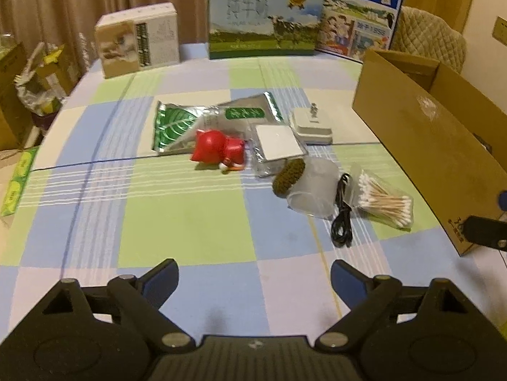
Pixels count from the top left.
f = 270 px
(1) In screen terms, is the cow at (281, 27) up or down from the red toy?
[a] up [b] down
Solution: [a] up
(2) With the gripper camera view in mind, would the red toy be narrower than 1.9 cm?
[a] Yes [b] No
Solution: [b] No
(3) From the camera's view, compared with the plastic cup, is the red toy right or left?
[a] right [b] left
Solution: [b] left
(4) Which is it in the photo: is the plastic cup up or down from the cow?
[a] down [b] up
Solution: [a] down
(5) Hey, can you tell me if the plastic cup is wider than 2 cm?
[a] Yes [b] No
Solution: [a] Yes
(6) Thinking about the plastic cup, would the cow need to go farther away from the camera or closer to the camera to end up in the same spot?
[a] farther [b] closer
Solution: [b] closer
